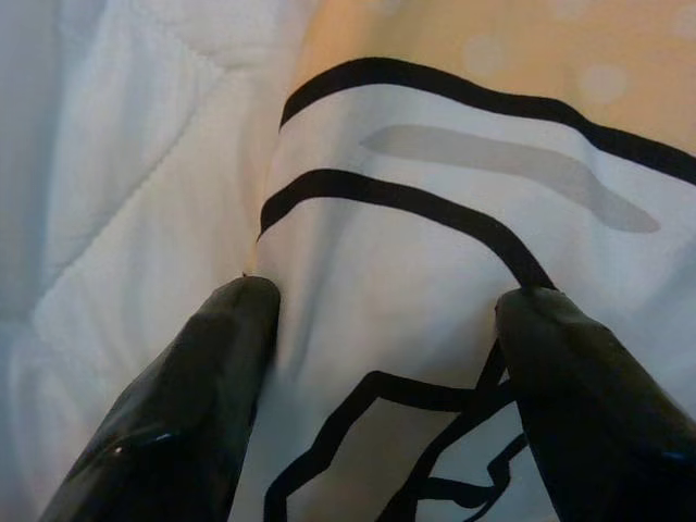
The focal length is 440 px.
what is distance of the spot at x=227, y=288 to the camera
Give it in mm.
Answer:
93 millimetres
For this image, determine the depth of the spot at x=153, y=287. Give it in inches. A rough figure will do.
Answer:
4 inches
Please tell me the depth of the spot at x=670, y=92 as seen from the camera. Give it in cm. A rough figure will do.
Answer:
10 centimetres
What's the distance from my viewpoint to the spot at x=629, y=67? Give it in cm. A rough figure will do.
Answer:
10 centimetres
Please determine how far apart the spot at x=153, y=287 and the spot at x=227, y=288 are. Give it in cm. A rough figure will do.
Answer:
3 centimetres
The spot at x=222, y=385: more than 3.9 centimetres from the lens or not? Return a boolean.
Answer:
true
